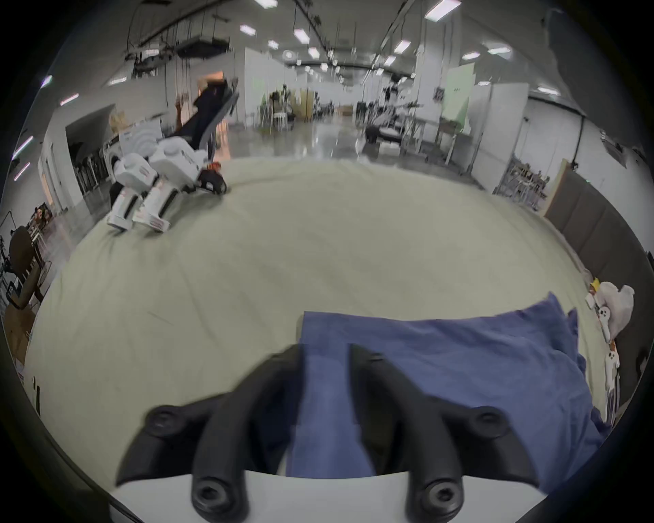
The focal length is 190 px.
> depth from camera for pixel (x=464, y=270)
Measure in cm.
23.7
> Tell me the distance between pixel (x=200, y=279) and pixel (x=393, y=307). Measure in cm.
22.2
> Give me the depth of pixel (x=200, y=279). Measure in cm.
19.8
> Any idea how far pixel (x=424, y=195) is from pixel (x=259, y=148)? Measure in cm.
327.4
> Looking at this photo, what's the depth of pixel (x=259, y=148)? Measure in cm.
278.8
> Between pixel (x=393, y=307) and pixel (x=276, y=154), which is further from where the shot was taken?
pixel (x=276, y=154)
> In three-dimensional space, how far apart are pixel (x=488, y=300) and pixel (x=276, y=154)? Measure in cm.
292.4
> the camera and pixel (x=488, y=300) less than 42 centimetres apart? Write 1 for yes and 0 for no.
1
